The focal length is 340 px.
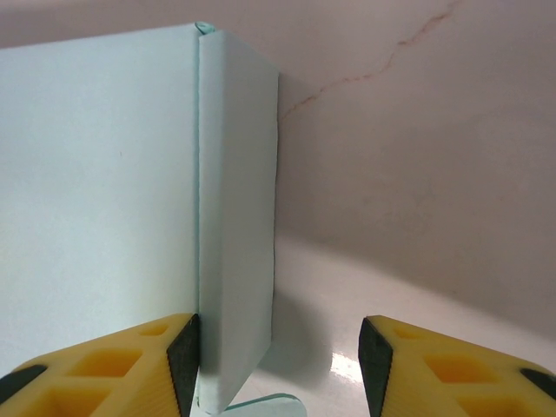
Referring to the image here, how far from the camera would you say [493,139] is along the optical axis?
3.77 inches

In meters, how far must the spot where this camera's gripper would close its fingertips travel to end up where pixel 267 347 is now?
0.038

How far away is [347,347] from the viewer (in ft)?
0.393

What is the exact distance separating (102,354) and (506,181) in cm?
11.1

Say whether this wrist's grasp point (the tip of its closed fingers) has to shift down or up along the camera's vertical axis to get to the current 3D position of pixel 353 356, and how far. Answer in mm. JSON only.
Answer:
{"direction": "down", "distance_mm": 19}

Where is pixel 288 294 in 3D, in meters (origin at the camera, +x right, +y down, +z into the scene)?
(0.005, 0.032, 0.126)

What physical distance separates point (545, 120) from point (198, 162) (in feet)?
0.304

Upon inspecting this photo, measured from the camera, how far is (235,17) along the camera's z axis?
0.120m

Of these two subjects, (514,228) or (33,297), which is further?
(33,297)

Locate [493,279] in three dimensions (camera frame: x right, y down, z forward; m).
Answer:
(0.064, 0.021, 0.100)

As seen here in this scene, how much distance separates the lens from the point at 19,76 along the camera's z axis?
0.105 m

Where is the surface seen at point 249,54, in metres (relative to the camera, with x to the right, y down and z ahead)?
(-0.007, -0.043, 0.095)

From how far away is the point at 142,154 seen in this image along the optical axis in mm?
91

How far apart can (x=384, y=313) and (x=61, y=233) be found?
108 millimetres

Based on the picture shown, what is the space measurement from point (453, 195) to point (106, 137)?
0.102 metres

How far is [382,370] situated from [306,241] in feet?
0.173

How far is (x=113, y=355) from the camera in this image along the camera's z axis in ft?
0.234

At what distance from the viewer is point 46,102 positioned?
10.2 cm

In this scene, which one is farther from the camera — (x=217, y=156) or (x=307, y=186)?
(x=307, y=186)

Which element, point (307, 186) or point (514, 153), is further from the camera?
point (307, 186)

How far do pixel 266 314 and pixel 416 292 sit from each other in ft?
0.171

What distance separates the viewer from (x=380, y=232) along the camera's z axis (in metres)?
0.111

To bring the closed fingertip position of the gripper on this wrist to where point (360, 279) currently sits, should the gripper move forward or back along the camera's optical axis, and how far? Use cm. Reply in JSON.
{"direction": "forward", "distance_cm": 2.1}

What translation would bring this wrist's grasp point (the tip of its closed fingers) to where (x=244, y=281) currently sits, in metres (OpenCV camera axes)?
(-0.011, -0.012, 0.008)

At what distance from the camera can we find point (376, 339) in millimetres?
81
